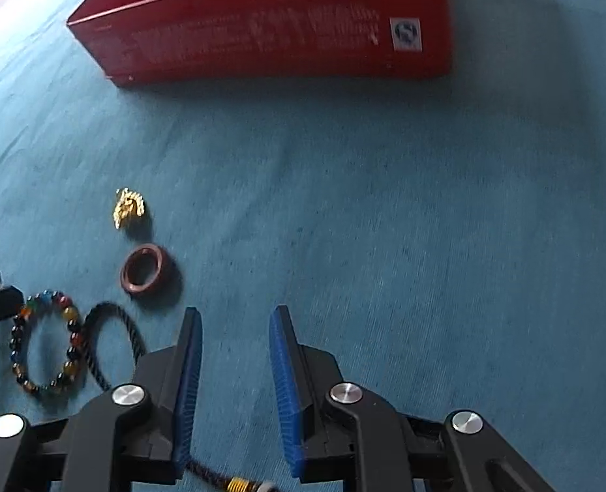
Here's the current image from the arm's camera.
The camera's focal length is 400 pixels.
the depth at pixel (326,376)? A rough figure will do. 9 centimeters.
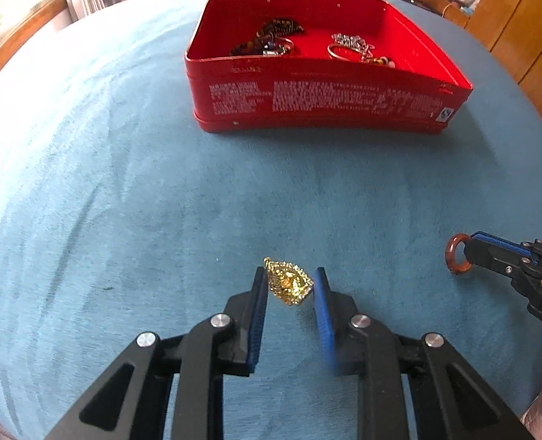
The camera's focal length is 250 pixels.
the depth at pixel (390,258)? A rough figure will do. 16 centimeters.
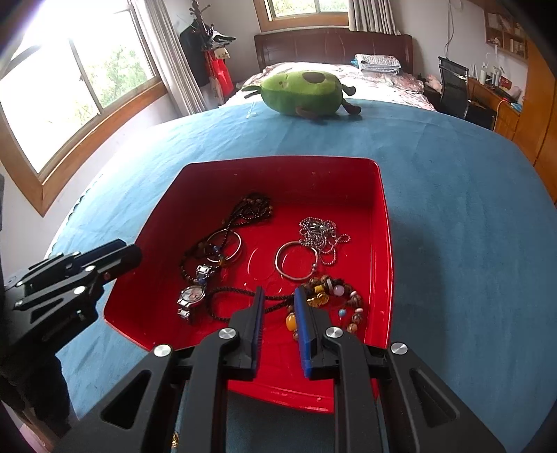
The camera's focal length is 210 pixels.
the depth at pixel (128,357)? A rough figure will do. 19 centimeters.
